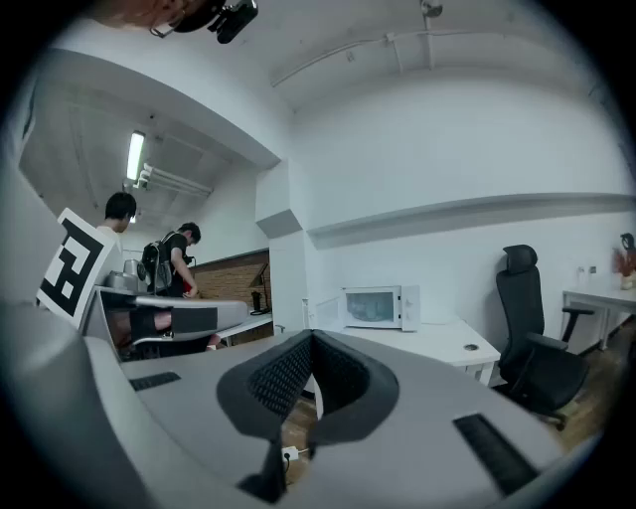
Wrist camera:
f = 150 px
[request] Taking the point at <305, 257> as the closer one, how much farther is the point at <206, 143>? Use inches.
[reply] 20.4 inches.
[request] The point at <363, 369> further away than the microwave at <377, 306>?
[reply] No.
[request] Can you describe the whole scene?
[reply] This is a wide fisheye view of a white-walled room, with a grey and black gripper in the foreground. A white microwave sits on a white table near the middle, and a black office chair stands to the right. On the left, two dark-haired people stand near a panel with a black and white square marker.
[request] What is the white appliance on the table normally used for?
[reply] It is normally used for heating or reheating food.
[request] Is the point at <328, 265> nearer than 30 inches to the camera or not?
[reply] No.
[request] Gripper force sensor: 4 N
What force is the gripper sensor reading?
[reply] 4 N
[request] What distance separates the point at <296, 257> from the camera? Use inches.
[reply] 47.4 inches.
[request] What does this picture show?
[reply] It shows a gripper's view of an indoor room with a white microwave on a table, a black office chair and two people on the left.
